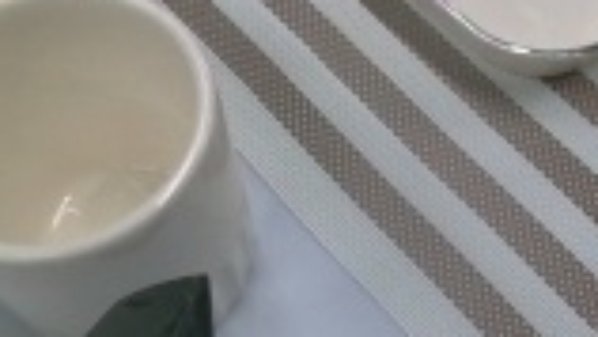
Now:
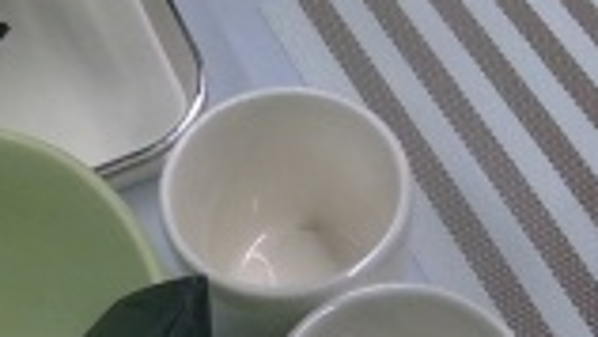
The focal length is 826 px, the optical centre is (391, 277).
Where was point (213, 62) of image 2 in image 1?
out of view
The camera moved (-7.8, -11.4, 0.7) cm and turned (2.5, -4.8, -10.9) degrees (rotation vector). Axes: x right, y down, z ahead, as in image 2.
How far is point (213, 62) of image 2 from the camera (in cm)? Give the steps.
In image 1: out of view, so can't triangulate
Estimated depth ≈ 30.6 cm
